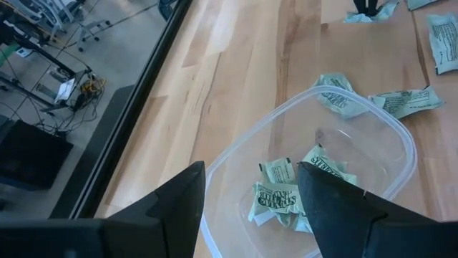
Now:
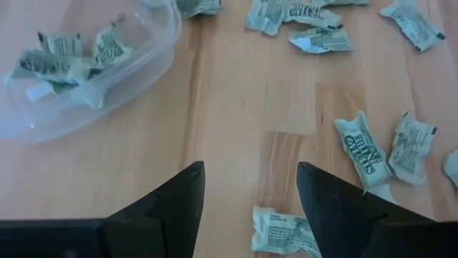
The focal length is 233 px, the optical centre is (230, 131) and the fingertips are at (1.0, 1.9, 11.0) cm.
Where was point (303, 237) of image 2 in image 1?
out of view
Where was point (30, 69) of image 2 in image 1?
[265, 205]
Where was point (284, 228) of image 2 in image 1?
out of view
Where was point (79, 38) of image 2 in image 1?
[289, 163]
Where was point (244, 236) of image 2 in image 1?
out of view
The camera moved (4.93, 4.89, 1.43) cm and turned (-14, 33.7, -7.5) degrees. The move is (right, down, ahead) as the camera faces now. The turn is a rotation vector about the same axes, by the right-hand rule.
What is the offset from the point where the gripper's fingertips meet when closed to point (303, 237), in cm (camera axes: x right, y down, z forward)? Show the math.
Same point in image 1: out of view, so can't triangulate
Depth by eye ≈ 14.8 cm
Right of the camera = (x − centre x) × depth / focal length = (303 − 230) × 14.8 / 233 = 4.6 cm
Down from the camera = (y − centre y) × depth / focal length = (237 − 131) × 14.8 / 233 = 6.7 cm
From the fingertips = (right, down, depth) − fingertips = (4.6, 6.7, 14.8) − (1.0, 1.9, 11.0) = (3.6, 4.8, 3.8) cm
Between the fingers? no
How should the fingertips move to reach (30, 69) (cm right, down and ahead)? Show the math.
Same point in image 1: (265, 205)
Lens distortion: small
Without the rotation = (265, 205) rotated by (14, -33.7, 7.5) degrees = (115, 143)
Shift in x = 115 − 30 = 85 px
Pixels from centre = 115 − 230 = -115 px
Depth = (focal length × move right − pixels from centre × move ahead) / shift = (233 × 4.93 − (-115) × 1.43) / 85 = (1148.69 − (-164.45)) / 85 = 1313.14 / 85 = 15.4 cm
Right of the camera ≈ -13.5 cm
Down from the camera ≈ -4.1 cm
From the fingertips = (right, down, depth) − fingertips = (-13.5, -4.1, 15.4) − (1.0, 1.9, 11.0) = (-14.5, -6.0, 4.4) cm
Between the fingers? no
